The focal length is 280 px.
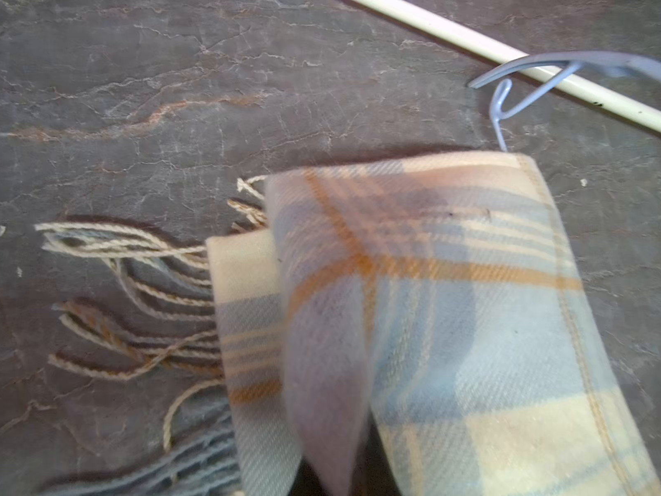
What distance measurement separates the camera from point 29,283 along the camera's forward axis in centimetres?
17.3

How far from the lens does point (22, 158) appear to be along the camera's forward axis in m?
0.193

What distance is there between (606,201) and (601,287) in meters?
0.074

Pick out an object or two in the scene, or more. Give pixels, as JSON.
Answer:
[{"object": "scarf", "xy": [421, 301]}]

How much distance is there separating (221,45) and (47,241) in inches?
7.17

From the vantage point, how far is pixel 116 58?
22.1 cm

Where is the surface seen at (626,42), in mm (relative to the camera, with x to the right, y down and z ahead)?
(322, -209, 284)

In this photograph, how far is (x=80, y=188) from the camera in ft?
0.627

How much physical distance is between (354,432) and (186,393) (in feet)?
0.427

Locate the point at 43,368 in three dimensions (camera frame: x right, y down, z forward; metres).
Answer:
(-0.159, 0.063, 0.162)

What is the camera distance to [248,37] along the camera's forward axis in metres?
0.237

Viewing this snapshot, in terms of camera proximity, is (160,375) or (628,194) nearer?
(160,375)

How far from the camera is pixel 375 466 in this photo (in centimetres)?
6.3

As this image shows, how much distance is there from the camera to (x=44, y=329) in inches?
6.60

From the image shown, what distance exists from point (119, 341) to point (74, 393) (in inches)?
1.23

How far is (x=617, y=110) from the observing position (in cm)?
23.5

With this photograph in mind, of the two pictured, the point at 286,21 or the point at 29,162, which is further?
the point at 286,21

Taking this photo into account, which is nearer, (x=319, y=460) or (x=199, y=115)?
(x=319, y=460)
